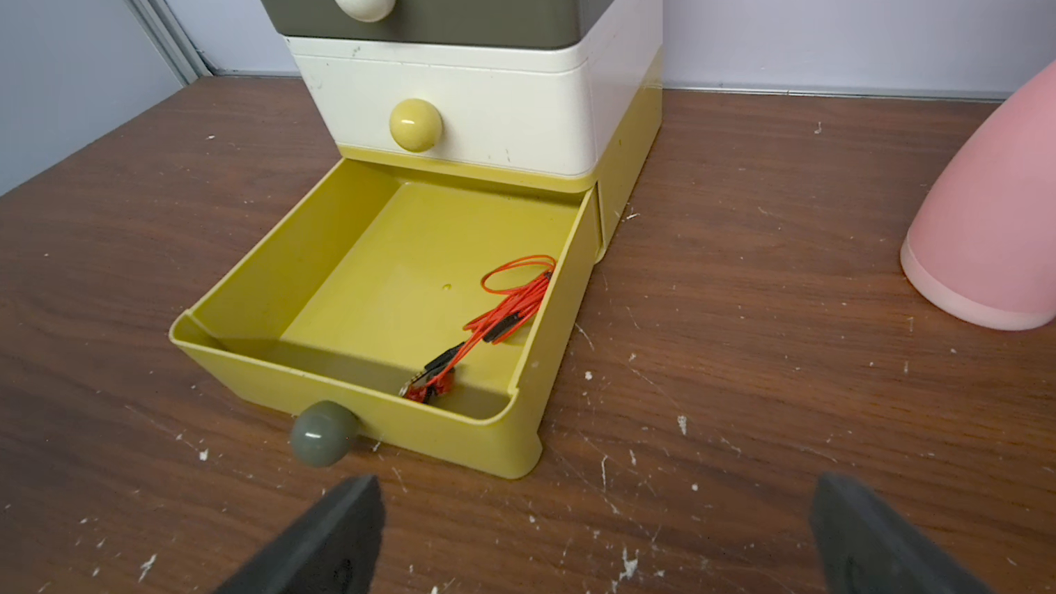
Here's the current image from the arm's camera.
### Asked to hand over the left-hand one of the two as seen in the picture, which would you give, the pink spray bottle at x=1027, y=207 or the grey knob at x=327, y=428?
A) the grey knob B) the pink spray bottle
A

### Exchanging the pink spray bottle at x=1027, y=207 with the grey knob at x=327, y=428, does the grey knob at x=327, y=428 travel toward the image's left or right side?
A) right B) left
A

